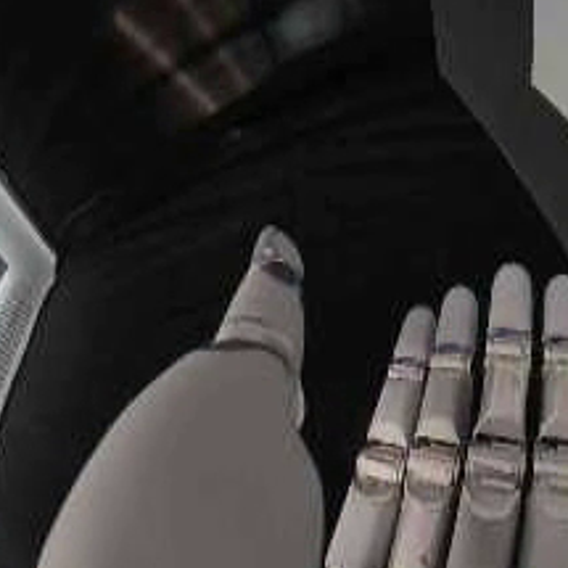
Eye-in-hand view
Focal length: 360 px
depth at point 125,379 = 1.09 m.
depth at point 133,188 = 1.69 m.
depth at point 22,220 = 1.67 m.
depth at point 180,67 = 1.32 m.
